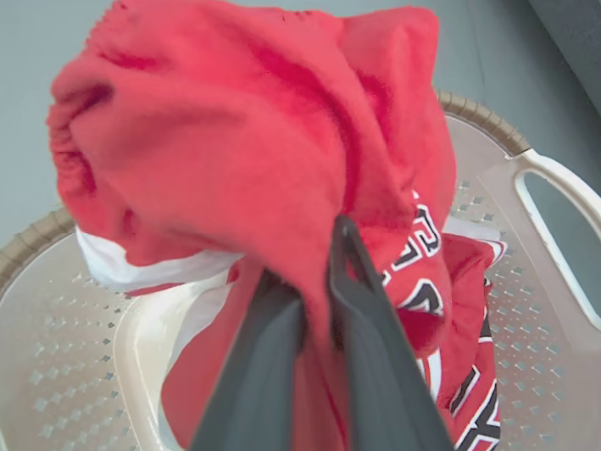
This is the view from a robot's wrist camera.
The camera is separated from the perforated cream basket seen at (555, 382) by 23.9 cm.
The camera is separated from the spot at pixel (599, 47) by 32.5 cm.
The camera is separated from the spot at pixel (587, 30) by 33.0 cm.
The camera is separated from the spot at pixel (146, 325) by 30.8 cm.
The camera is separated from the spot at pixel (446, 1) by 41.6 cm.
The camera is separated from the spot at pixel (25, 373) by 19.9 cm.
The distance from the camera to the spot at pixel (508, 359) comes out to 27.4 cm.
